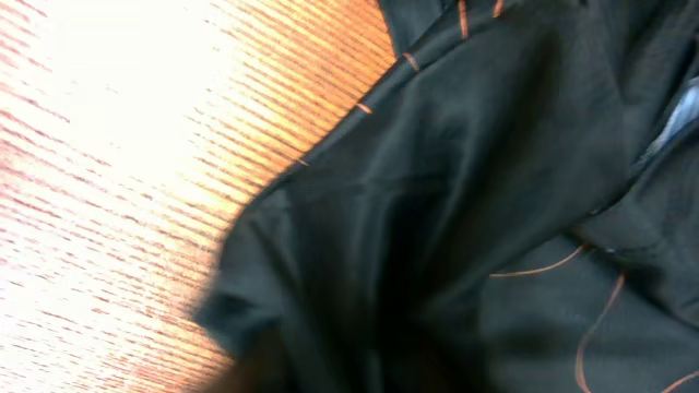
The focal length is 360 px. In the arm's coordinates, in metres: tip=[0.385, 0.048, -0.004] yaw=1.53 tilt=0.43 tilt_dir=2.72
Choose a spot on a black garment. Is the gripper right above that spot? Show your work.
Black garment: pixel (464, 260)
Spot straight below the gripper: (344, 315)
Gap right in the image ~ 0.037 m
Gap up in the image ~ 0.015 m
Image right, in the arm's axes = (cos(yaw), sin(yaw)) = (cos(1.53), sin(1.53)) = (0.041, 0.999)
Image up, in the arm's axes = (-sin(yaw), cos(yaw)) = (-0.999, 0.041)
Move = gap right * image right + gap up * image up = 0.037 * (0.041, 0.999) + 0.015 * (-0.999, 0.041) = (-0.013, 0.038) m
New position = tip + move = (0.385, 0.048) + (-0.013, 0.038) = (0.372, 0.086) m
Length of the move = sqrt((-0.013)**2 + 0.038**2) = 0.040 m
Lined up (within 0.02 m)? 0.040 >= 0.02, so no
